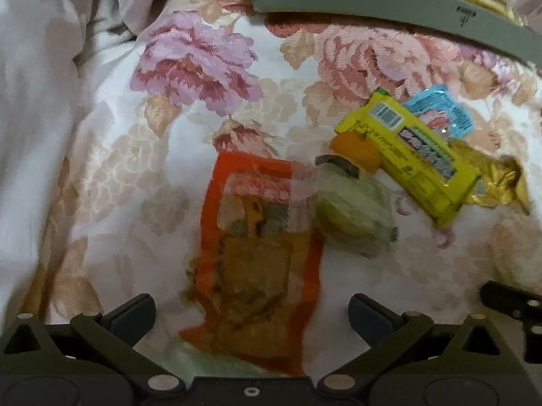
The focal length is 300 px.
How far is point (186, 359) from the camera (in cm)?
13.4
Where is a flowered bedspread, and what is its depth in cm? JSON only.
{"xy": [209, 53], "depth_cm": 20.8}
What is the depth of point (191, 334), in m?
0.14
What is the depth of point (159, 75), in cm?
20.6
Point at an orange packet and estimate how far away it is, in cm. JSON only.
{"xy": [257, 257], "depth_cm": 15.0}
